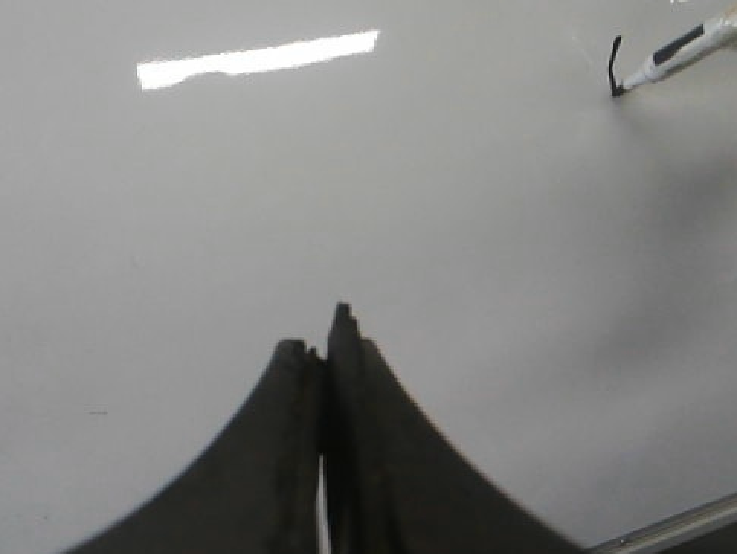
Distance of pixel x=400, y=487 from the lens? 78 millimeters
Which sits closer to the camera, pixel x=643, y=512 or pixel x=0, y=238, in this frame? pixel x=0, y=238
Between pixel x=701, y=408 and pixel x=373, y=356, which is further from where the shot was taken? pixel x=701, y=408
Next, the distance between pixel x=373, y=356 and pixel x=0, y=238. 263 millimeters
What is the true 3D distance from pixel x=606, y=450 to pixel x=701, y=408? 66 millimeters
